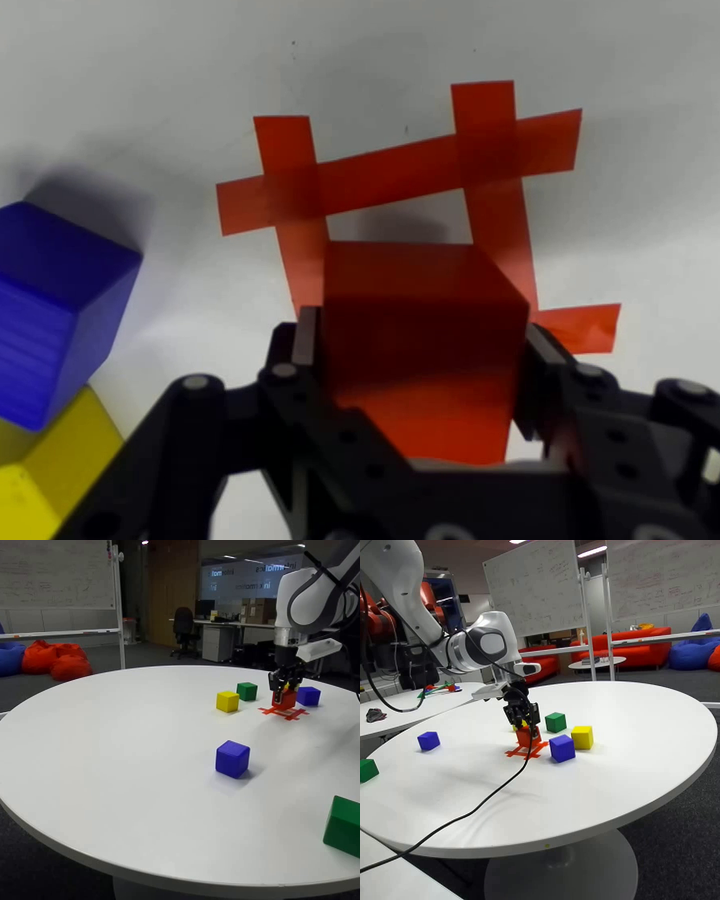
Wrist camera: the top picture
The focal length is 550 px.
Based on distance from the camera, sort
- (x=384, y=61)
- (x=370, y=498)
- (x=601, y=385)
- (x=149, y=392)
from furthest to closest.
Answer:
(x=149, y=392) > (x=384, y=61) > (x=601, y=385) > (x=370, y=498)

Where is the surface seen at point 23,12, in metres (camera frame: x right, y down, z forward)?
(-0.110, -0.084, 0.168)

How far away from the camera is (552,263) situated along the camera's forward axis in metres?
0.194

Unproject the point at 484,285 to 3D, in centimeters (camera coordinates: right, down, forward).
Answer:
(3.3, 0.4, 15.1)

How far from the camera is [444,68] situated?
17.3 centimetres

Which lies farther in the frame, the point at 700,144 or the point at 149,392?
the point at 149,392

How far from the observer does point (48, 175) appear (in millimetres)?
187

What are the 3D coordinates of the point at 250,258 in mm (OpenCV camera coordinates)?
(-40, -4, 196)

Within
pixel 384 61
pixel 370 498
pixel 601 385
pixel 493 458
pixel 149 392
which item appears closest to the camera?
pixel 370 498

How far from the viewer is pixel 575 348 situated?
0.671ft

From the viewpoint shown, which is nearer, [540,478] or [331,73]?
[540,478]

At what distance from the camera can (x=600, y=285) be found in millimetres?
196

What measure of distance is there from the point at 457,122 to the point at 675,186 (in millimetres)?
71

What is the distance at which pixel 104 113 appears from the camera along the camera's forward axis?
0.588 feet

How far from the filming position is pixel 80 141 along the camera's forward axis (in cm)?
18.3

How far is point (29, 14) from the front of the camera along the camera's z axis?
168 millimetres

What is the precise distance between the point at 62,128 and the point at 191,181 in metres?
0.048

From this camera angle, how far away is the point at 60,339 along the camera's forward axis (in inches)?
6.02

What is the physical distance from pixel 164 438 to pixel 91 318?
3.15 inches

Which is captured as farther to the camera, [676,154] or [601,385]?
[676,154]

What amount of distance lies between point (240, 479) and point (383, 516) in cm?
17.4

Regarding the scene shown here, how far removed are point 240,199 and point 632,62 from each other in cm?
12.7

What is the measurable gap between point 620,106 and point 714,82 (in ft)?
0.083
